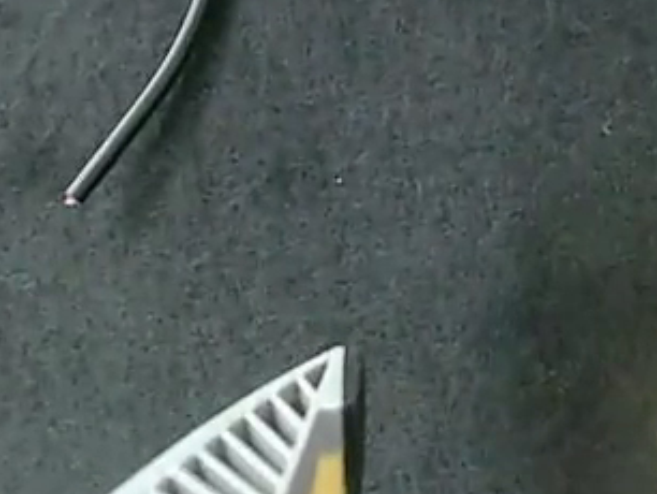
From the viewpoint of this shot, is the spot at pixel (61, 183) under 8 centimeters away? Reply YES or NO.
NO

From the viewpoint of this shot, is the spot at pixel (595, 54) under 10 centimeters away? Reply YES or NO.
NO

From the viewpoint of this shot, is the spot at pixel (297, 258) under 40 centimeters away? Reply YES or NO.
YES

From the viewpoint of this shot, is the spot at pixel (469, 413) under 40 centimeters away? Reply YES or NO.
YES

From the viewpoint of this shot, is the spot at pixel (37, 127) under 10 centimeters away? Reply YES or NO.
NO

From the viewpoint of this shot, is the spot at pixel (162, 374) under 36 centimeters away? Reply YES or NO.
YES

